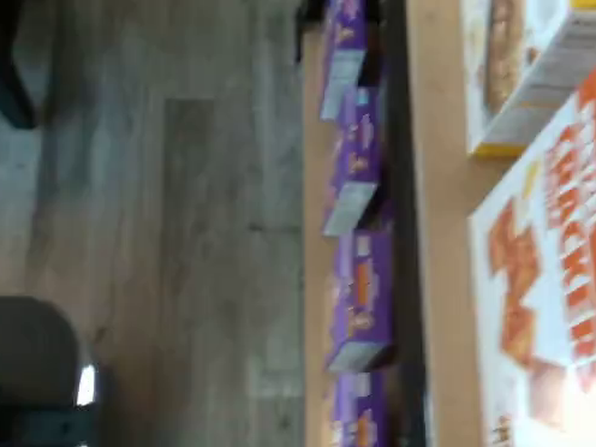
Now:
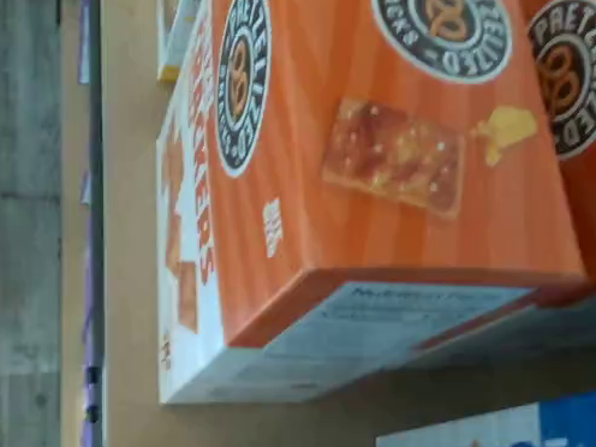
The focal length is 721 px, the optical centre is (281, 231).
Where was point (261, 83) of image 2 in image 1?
out of view
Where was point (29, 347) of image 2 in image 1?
[274, 373]
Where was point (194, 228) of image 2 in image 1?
[562, 332]
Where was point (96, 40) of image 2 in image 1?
[403, 117]
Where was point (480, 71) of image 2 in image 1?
out of view
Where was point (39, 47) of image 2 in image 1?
[280, 88]
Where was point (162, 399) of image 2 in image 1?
out of view
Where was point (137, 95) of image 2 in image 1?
[449, 172]
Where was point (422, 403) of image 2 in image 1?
out of view
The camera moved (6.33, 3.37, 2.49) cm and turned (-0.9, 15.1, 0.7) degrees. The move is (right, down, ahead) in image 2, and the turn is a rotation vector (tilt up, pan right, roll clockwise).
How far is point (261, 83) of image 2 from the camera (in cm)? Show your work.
Match in image 1: out of view, so can't triangulate
Depth ≈ 18.9 cm
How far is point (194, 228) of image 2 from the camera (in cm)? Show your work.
Match in image 1: (562, 332)
Lens distortion: small
With the camera's turn undone = (562, 332) rotated by (0.9, -15.1, -0.7) degrees = (360, 312)
Shift in x = 360 − 194 = 166 px
Pixels from centre = 360 − 281 = 79 px
Depth = (focal length × move right − pixels from centre × move ahead) ÷ shift = (721 × 6.33 − 79 × 2.49) ÷ 166 = (4563.93 − 196.71) ÷ 166 = 4367.22 ÷ 166 = 26.3 cm
